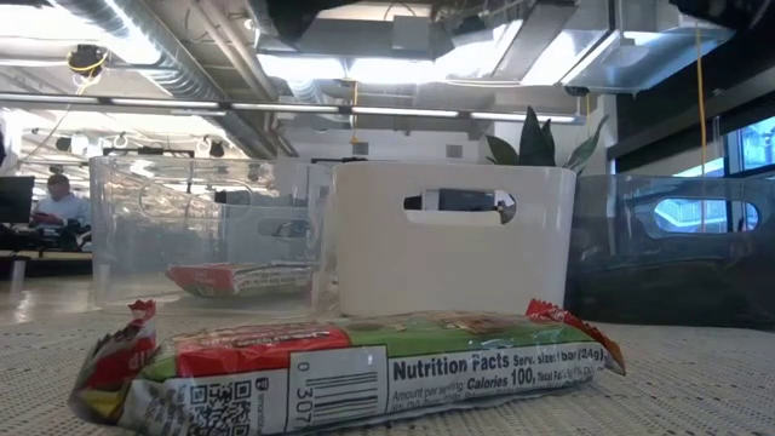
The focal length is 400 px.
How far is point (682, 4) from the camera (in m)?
0.333
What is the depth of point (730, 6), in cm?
31.7
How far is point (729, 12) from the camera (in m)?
0.318
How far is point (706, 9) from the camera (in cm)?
32.3
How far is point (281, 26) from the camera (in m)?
0.356
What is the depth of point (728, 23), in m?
0.315
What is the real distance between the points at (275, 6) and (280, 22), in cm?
1.5
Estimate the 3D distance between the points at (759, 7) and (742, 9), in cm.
2.7
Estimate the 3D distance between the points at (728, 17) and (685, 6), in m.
0.032
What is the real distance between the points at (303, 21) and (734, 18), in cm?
36.0
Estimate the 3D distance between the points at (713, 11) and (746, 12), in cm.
2.2
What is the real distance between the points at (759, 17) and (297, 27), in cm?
37.7
